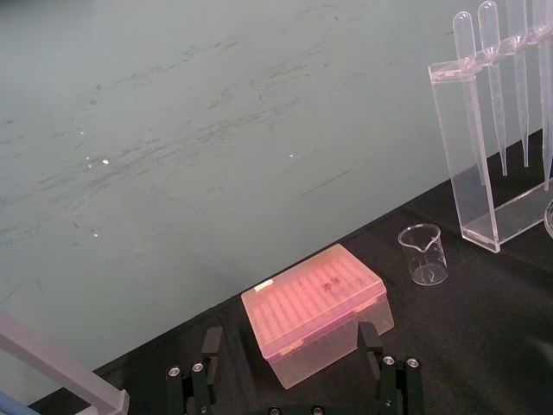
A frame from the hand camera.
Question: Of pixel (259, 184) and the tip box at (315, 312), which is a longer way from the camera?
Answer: pixel (259, 184)

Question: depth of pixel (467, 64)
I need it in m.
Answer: roughly 0.293 m

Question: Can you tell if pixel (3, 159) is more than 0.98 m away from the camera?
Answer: nope

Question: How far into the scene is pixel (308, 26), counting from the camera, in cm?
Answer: roughly 61.5 cm

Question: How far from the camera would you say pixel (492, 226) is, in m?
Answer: roughly 0.329 m

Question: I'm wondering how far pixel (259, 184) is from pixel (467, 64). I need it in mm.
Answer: roughly 442 mm

